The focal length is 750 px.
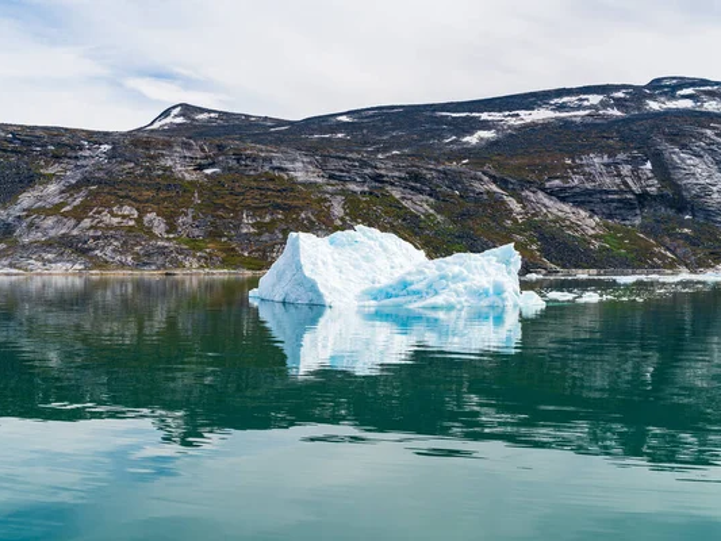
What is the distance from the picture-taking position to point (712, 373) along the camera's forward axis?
32014mm

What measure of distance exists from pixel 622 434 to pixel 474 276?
50.0 meters

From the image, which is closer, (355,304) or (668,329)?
(668,329)

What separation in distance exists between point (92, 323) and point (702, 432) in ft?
134

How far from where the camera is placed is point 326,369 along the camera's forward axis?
32374mm

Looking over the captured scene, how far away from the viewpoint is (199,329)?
1931 inches

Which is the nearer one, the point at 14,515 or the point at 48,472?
the point at 14,515

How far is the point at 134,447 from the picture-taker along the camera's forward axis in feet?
63.9

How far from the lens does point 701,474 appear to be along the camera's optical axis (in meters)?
17.3

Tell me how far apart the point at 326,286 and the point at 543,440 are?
53226 mm

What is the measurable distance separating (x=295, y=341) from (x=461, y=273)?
30.6 metres

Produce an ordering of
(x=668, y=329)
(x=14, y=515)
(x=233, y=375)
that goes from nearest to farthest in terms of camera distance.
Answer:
(x=14, y=515) < (x=233, y=375) < (x=668, y=329)

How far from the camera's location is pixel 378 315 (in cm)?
6153

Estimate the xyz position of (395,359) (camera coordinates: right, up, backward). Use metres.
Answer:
(1.68, -4.22, -35.60)

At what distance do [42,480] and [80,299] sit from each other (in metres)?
61.4

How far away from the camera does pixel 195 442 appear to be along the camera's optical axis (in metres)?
19.8

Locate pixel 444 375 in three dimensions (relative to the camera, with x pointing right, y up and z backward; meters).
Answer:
(3.46, -4.33, -30.86)

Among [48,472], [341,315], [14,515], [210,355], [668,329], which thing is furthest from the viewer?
[341,315]

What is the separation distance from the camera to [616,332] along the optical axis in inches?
1920

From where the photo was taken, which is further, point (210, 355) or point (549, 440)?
point (210, 355)

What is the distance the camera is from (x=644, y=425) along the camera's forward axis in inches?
873

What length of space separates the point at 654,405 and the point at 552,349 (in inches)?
574

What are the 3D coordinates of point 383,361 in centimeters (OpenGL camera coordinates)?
(107, -425, -3475)
